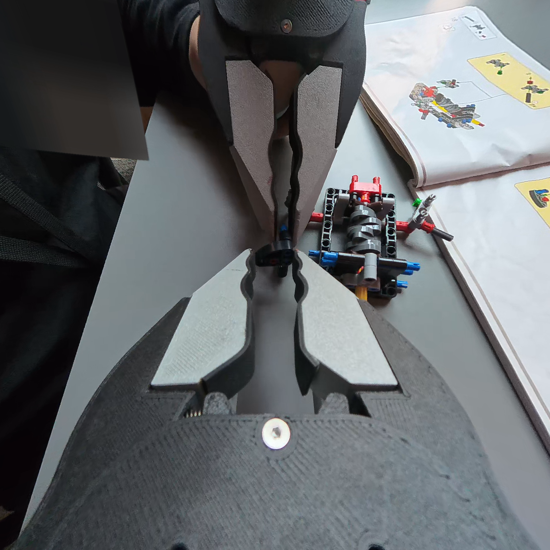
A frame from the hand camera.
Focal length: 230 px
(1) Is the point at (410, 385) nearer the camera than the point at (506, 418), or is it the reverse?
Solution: Should be the point at (410, 385).
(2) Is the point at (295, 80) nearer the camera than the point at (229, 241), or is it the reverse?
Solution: Should be the point at (295, 80).
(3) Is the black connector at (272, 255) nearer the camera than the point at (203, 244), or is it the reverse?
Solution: Should be the black connector at (272, 255).
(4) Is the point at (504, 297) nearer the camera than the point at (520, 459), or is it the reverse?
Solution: Should be the point at (520, 459).
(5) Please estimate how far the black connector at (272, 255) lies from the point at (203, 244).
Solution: ~7.8 cm
